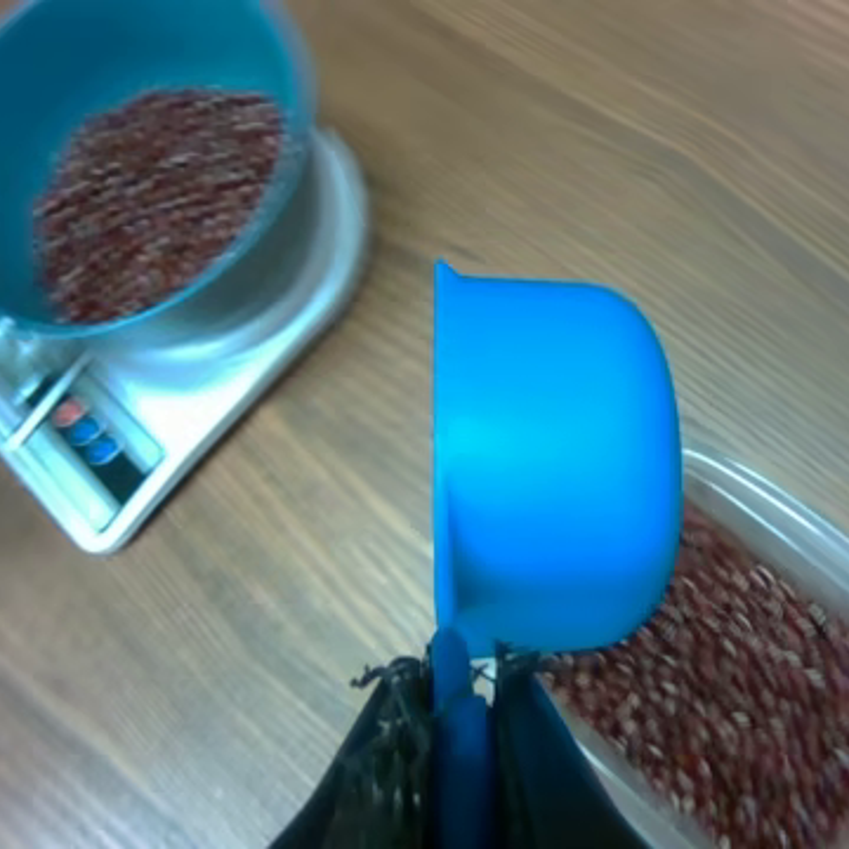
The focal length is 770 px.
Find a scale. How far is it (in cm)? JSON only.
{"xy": [156, 390], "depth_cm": 36.1}
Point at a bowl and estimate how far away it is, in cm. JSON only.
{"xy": [121, 142], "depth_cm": 35.8}
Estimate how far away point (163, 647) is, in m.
0.351
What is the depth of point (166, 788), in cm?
33.5
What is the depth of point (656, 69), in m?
0.388
